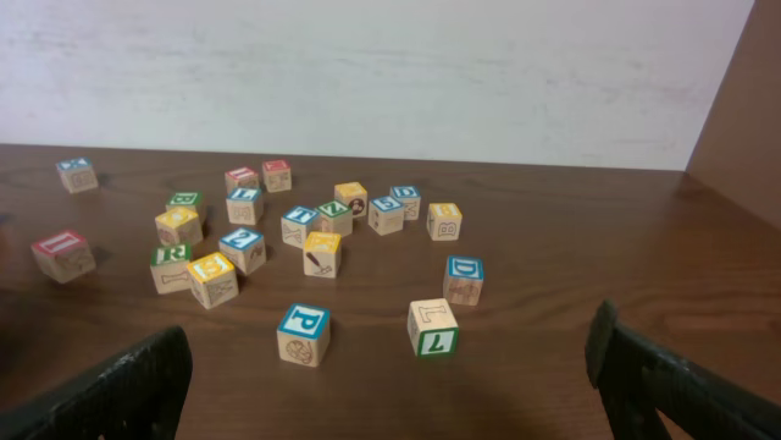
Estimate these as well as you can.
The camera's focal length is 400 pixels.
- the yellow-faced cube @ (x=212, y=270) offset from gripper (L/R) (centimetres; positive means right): -14.2
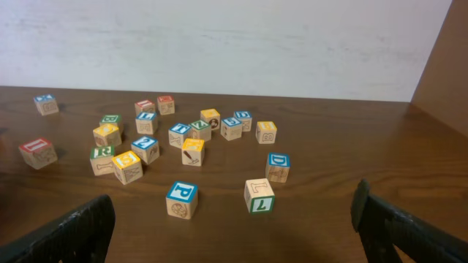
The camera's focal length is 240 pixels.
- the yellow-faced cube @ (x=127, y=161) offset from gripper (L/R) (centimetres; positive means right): -14.2
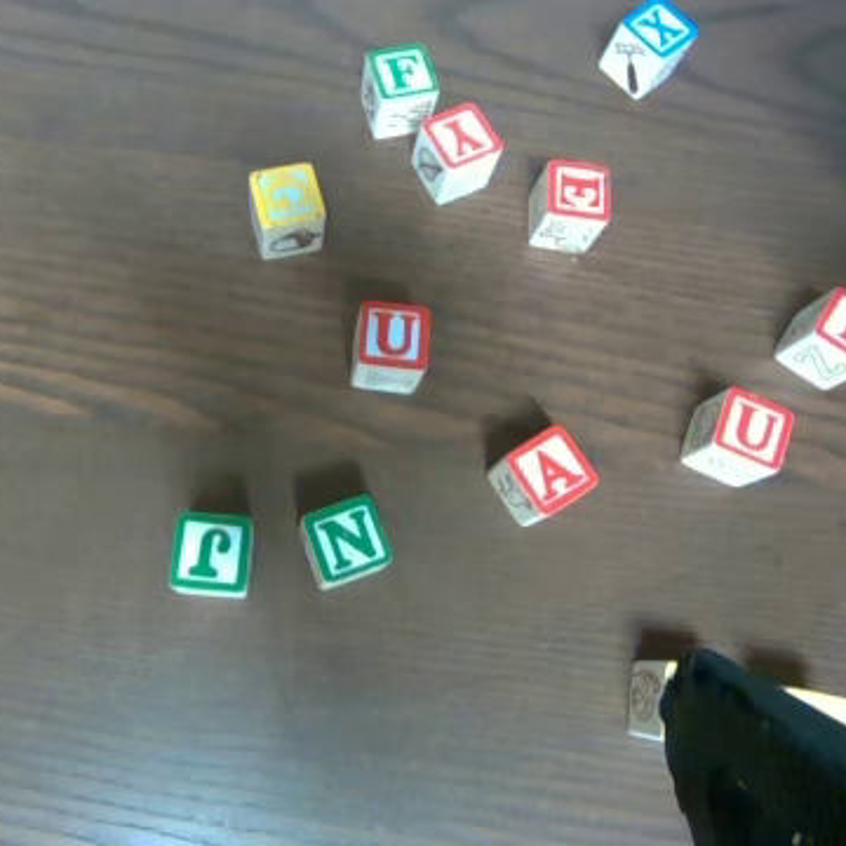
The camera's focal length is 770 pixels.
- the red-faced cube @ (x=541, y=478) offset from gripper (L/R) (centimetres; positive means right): 9.7
